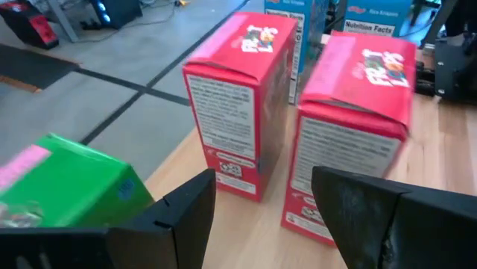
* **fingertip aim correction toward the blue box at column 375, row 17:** Right 9 cm, up 8 cm
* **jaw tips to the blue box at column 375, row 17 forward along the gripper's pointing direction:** 10 cm
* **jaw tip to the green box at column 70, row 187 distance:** 7 cm
